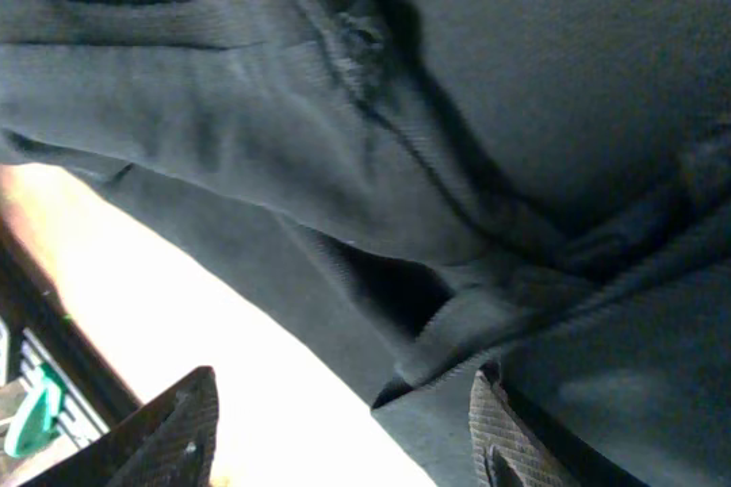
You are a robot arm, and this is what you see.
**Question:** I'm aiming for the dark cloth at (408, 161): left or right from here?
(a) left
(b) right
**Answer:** b

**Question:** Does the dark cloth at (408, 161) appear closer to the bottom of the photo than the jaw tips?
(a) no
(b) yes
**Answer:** a

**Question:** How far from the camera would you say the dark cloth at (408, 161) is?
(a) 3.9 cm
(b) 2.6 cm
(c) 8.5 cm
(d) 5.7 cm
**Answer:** c

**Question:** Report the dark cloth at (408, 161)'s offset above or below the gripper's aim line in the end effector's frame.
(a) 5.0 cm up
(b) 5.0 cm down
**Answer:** a

